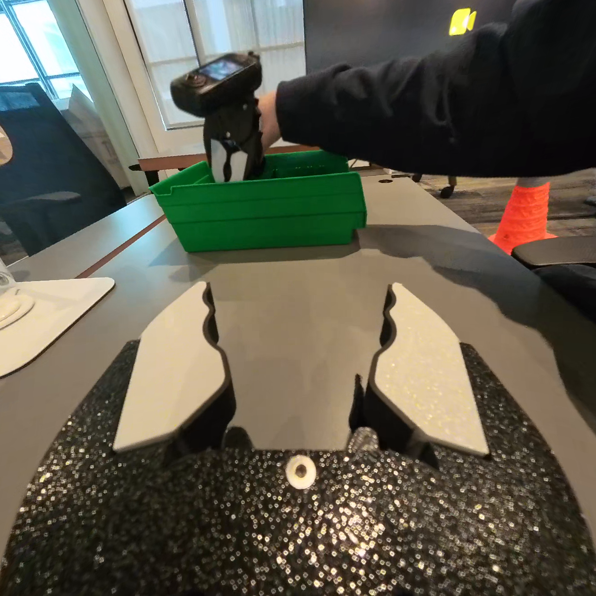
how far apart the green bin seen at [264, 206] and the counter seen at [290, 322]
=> Around 18.0cm, point to point.
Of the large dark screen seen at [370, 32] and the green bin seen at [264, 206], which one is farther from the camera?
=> The large dark screen is the farther one.
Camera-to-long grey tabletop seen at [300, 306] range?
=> 27.2cm or so.
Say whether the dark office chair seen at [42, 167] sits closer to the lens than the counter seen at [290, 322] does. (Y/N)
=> N
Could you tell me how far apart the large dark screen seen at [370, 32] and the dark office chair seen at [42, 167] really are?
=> Around 249.1cm, point to point.
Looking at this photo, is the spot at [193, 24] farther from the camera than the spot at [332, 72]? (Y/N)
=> Y
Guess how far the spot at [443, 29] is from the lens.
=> About 197.4cm.
